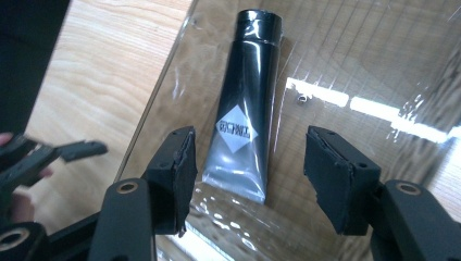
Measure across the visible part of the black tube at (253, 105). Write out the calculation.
True size ≈ 4.2 cm
Edge pixels: (219, 102), (272, 107)
Size in pixels = √((272 - 219)² + (107 - 102)²) = 53 px
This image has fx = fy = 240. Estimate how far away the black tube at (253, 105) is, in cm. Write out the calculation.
Depth = focal length × true size / size in pixels = 240 × 4.2 / 53 = 19.0 cm
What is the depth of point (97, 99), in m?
0.295
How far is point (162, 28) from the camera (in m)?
0.259
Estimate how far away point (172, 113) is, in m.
0.194
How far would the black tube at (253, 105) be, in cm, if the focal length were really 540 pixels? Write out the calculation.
Depth = focal length × true size / size in pixels = 540 × 4.2 / 53 = 42.8 cm
